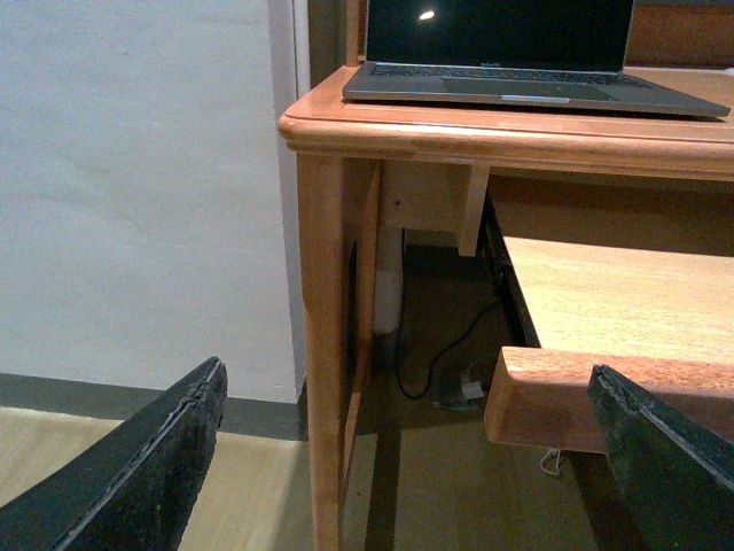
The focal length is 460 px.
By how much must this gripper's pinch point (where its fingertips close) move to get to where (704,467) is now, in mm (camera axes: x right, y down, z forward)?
(44, 8, -31)

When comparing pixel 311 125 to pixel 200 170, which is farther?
pixel 200 170

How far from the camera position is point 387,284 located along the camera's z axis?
3.270ft

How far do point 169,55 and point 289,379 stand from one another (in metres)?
0.57

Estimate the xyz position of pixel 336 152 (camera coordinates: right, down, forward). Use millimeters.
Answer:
(-21, -92, 325)

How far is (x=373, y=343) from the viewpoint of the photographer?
1084 millimetres

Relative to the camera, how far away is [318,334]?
1.422 ft

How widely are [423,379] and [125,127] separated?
0.80m

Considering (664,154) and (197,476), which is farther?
(664,154)

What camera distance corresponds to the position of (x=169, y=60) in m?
0.59

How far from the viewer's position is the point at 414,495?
85.6 centimetres

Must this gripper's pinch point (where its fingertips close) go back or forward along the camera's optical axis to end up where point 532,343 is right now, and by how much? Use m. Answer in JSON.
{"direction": "forward", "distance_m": 0.137}

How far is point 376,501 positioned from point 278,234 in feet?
1.71

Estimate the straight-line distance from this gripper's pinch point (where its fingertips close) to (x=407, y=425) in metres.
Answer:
0.94

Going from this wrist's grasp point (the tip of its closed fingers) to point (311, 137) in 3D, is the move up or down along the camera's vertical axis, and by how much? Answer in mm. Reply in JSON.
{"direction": "up", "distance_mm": 123}

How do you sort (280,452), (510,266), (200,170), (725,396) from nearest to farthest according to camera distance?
(725,396), (510,266), (200,170), (280,452)

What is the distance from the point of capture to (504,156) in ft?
1.02

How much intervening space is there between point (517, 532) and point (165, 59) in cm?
92.3

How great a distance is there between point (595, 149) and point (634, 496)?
0.27 meters

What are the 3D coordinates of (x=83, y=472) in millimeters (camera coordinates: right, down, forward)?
(-41, 27, 65)

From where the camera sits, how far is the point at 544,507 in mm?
838

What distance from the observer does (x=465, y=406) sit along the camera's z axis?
1037 mm

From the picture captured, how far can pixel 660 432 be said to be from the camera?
8.0 cm

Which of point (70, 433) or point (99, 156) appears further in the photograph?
point (70, 433)

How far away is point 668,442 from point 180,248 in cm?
75.2

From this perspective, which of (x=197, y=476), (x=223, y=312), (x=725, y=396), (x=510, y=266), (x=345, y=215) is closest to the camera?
(x=197, y=476)

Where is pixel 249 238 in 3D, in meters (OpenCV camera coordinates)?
(-0.183, -0.069, 0.716)
